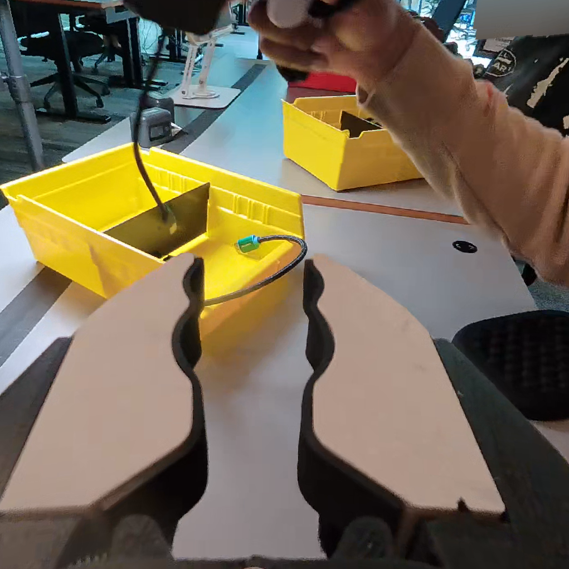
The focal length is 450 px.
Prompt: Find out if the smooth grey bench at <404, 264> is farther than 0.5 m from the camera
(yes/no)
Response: Yes.

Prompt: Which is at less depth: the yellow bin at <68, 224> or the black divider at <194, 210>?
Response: The yellow bin.

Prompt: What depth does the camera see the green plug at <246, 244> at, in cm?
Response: 58.6 cm.

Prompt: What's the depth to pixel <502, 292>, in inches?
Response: 23.5 in.

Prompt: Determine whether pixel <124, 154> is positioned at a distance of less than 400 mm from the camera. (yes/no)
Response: No.

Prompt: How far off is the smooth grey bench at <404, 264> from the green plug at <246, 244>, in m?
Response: 0.220 m.

